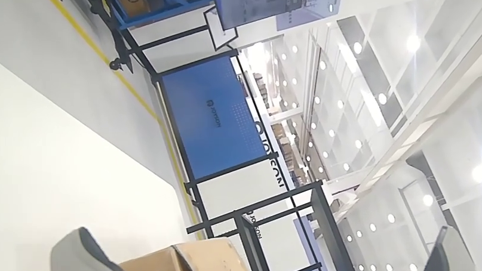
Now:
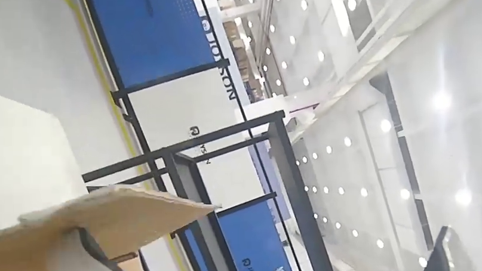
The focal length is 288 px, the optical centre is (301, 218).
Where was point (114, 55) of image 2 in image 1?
[189, 154]
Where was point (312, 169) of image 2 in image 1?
[358, 247]
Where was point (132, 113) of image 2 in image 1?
[199, 199]
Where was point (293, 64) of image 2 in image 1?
[333, 153]
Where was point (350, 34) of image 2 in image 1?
[383, 123]
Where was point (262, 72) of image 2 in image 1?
[306, 162]
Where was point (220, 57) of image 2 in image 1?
[270, 151]
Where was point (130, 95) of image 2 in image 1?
[198, 185]
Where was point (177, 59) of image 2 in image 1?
[237, 155]
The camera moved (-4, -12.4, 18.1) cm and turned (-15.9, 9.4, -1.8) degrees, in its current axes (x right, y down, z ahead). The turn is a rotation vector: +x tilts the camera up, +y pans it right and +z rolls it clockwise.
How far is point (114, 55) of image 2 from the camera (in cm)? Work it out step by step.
Match in image 1: (189, 154)
Lens distortion: too large to triangulate
Estimated depth ≈ 258.4 cm
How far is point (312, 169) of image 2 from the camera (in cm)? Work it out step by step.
Match in image 1: (358, 247)
Lens distortion: small
Without the rotation = (358, 247) rotated by (15.9, -9.4, 1.8) degrees = (310, 168)
Disparity in x = 310 − 312 = -2 px, too small to triangulate
Estimated depth ≈ 751.5 cm
